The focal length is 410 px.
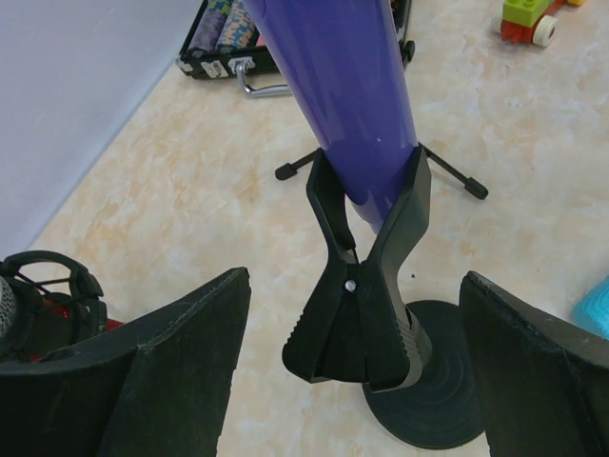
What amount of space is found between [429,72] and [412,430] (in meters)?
0.356

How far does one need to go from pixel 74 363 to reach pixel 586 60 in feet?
1.547

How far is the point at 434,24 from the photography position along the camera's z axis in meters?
0.465

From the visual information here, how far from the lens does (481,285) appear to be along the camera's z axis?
0.396 feet

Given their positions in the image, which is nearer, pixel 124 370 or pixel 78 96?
pixel 124 370

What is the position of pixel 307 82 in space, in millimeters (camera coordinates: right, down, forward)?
(1, -38, 108)

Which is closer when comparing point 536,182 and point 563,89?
point 536,182

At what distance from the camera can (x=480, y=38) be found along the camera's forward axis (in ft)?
1.417

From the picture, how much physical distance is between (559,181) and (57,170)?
1.997 feet

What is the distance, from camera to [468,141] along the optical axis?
0.385m

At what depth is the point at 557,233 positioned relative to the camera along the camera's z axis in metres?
0.318

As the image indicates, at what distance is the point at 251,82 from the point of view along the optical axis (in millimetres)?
537

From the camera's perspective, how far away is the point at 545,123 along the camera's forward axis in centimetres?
36.1

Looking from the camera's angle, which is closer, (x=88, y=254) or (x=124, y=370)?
(x=124, y=370)

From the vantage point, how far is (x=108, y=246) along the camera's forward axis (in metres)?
0.511

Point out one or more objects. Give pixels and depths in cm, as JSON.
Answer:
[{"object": "clip", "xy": [359, 314], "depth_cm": 12.5}]

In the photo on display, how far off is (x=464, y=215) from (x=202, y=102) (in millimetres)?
379

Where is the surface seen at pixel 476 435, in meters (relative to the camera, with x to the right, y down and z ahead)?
(0.123, 0.149, 0.281)
